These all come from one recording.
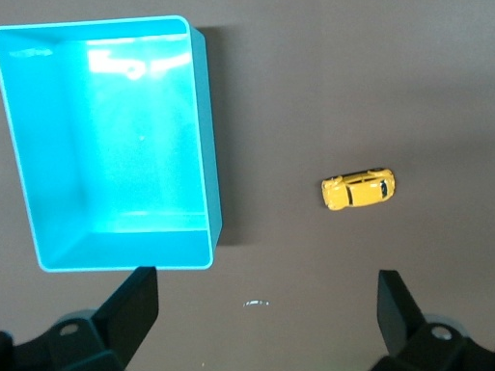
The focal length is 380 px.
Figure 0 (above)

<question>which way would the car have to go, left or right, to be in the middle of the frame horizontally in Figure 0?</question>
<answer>left</answer>
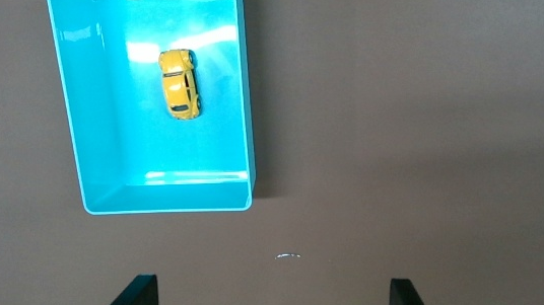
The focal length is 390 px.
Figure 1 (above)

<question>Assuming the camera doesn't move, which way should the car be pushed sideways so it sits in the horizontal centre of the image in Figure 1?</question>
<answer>right</answer>
